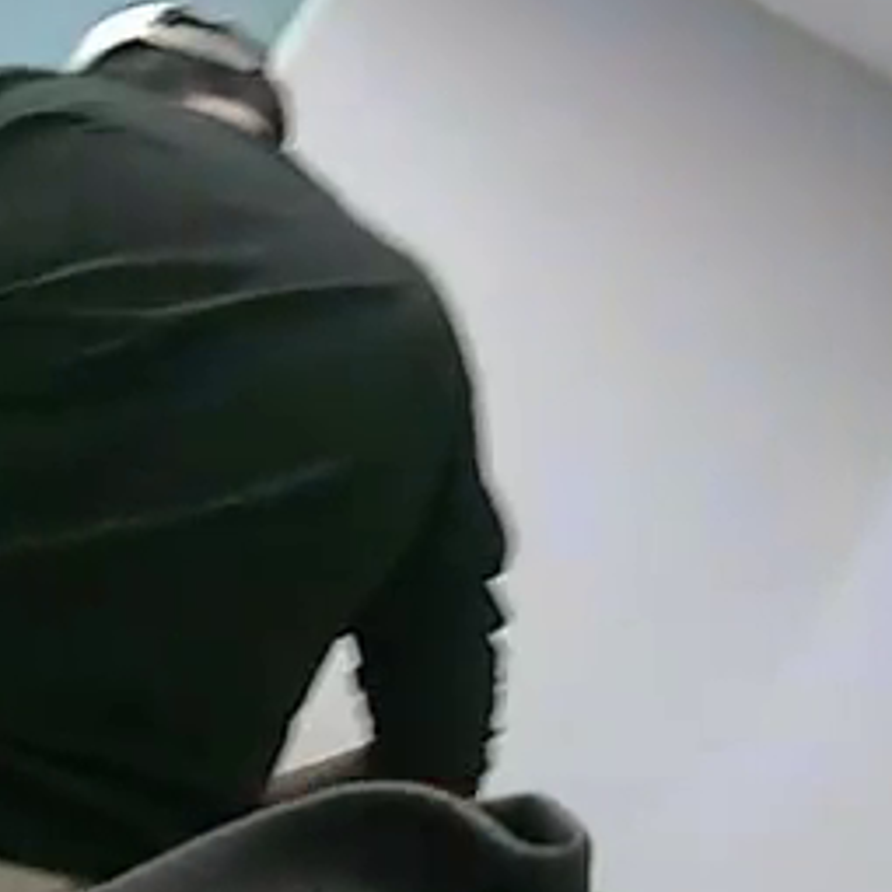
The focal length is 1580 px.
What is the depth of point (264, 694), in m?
0.806
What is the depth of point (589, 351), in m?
1.998
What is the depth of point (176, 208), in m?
0.792
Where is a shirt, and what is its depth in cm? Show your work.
Pixel: (36, 428)
Endpoints: (43, 75), (43, 865)
Apparent size = 865 - 75 = 790 px
Actual size ~ 39.2 cm
Distance from the camera = focal length * actual size / apparent size = 1580 * 39.2 / 790 = 78.4 cm
